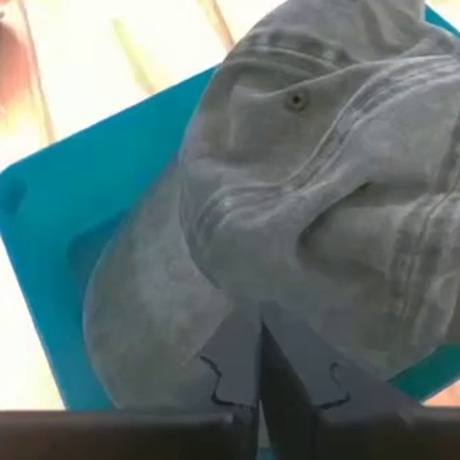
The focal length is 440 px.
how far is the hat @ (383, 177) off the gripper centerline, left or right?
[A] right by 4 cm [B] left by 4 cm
A
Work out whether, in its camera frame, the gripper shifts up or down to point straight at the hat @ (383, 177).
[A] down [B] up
B
